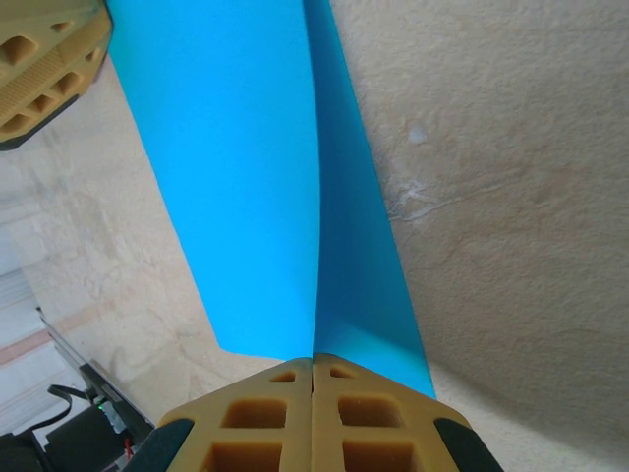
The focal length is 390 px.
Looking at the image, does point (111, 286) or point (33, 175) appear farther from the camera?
point (33, 175)

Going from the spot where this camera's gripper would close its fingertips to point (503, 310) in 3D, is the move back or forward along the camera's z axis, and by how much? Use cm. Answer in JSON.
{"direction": "back", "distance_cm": 1.9}

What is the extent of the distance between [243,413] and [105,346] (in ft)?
1.119

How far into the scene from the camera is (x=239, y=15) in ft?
0.293

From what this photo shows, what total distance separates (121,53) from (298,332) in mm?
112

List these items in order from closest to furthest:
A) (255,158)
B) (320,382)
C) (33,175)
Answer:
(320,382)
(255,158)
(33,175)

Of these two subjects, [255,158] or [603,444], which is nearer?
[603,444]

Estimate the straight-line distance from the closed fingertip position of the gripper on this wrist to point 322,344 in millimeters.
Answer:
21

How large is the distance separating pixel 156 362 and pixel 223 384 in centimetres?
9.1

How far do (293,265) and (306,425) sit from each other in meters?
0.055

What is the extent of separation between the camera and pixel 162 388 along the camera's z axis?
0.897ft

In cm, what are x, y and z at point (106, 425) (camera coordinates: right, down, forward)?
(-20.9, 19.5, 39.0)

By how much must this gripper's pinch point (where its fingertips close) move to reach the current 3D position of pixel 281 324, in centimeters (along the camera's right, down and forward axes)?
(-1.1, -0.4, 3.6)

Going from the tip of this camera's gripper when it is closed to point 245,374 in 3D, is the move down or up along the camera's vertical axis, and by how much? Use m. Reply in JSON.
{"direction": "down", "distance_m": 0.027}

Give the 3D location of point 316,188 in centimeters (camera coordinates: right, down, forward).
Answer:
(0.1, -1.1, 9.4)

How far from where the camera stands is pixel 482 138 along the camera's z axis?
6.5 centimetres

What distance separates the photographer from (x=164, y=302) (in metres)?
0.201

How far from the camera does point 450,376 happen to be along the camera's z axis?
0.090 m

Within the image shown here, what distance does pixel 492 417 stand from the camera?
87mm

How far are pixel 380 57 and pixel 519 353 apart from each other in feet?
0.207

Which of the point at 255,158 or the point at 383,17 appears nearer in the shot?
the point at 383,17

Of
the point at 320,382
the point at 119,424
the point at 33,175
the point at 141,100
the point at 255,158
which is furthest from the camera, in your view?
the point at 119,424

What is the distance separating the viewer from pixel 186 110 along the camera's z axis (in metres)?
0.118

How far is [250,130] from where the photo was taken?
0.336ft

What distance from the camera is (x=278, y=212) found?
10.7 cm

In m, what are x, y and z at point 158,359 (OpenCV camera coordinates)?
(-0.100, 0.082, 0.252)
